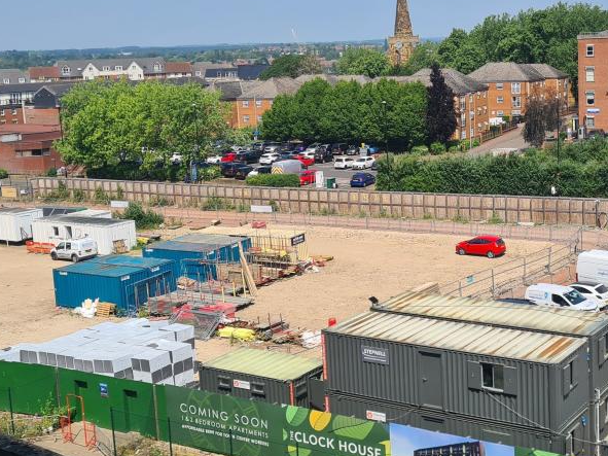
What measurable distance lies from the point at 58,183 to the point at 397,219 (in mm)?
27420

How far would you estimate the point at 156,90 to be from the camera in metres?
70.2

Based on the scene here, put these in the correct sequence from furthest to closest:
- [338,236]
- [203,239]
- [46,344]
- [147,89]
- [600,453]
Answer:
[147,89], [338,236], [203,239], [46,344], [600,453]

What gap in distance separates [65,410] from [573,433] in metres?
12.3

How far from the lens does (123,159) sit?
7218 centimetres

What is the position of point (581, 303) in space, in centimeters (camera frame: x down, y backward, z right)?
(256, -3125, 940)

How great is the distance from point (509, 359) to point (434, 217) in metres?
33.9

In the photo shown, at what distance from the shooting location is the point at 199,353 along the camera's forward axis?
31368mm

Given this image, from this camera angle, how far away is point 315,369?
23694mm

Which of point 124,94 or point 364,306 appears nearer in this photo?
point 364,306

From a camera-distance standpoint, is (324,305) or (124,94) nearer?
(324,305)

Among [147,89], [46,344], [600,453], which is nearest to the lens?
[600,453]

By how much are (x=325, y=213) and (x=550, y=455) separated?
1573 inches

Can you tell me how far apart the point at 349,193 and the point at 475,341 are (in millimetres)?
35794

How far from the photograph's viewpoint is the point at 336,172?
71.2m

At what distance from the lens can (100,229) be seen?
4807 cm

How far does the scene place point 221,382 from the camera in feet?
79.2

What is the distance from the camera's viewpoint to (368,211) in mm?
54872

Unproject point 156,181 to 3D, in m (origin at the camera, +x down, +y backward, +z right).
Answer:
(-3.22, -67.27, -10.06)

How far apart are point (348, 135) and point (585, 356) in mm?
60390

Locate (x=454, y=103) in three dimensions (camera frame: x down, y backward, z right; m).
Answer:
(-10.45, -78.24, 12.56)

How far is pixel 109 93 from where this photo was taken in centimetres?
7320

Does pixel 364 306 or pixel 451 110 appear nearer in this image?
pixel 364 306
